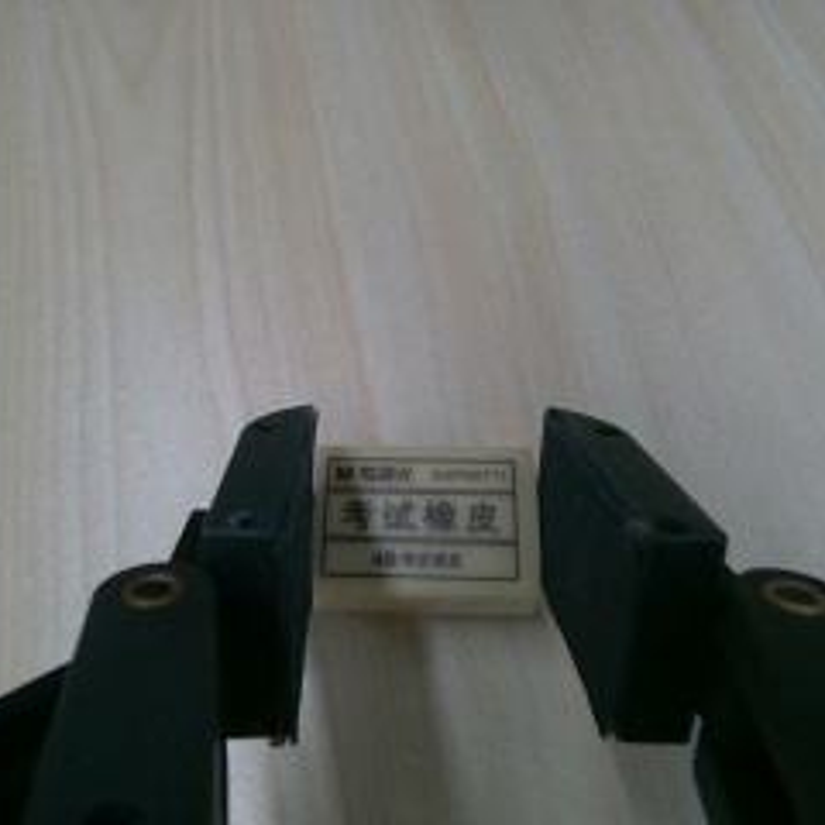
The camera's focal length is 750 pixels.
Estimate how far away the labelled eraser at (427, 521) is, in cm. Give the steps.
Physical size ≈ 2.3 cm
Opposite edges: (427, 452), (427, 613)
Size in pixels = 613 - 452 = 161 px
Depth = focal length × physical size / size in pixels = 750 × 2.3 / 161 = 10.7 cm
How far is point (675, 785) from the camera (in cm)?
10.2
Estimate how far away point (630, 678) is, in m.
0.071
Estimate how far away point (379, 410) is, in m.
0.129
